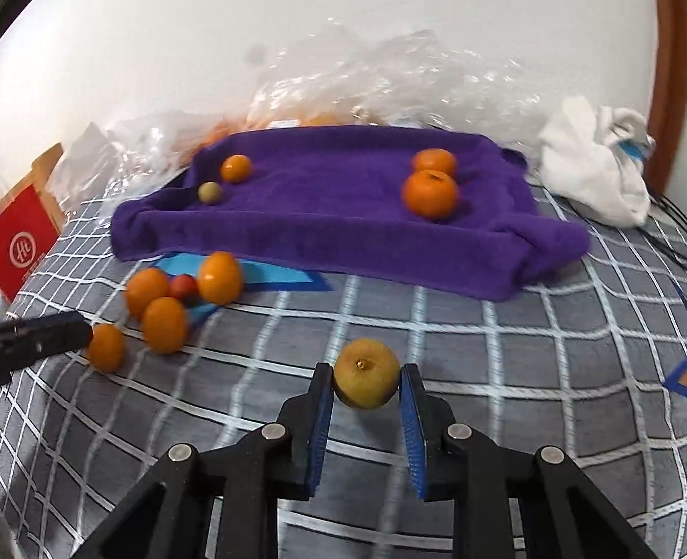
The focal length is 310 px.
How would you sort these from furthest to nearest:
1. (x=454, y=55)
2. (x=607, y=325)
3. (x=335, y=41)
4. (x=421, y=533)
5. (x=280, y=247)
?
(x=335, y=41), (x=454, y=55), (x=280, y=247), (x=607, y=325), (x=421, y=533)

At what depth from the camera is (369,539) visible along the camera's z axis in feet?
0.289

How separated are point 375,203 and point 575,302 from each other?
17.8 cm

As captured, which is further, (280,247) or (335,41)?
(335,41)

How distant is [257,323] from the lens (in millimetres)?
183

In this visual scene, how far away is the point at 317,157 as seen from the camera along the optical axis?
0.349m

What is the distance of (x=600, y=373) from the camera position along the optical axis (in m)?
0.121

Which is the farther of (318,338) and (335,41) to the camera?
(335,41)

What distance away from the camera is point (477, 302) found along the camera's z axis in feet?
0.570

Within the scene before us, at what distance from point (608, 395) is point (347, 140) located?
1.154 feet

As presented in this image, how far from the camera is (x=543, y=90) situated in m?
0.353

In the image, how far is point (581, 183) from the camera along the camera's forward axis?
8.39 inches

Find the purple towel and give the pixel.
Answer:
[339,213]

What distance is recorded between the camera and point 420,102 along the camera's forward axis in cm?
36.4

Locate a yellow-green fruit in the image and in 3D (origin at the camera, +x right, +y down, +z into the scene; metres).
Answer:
[366, 374], at (0.008, 0.034, 0.106)

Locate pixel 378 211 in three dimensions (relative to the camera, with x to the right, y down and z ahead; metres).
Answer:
(0.029, -0.056, 0.250)

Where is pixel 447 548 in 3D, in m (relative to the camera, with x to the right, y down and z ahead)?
(0.038, 0.103, 0.080)

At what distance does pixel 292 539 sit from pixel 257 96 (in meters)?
0.526

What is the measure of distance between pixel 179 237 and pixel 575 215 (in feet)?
1.183
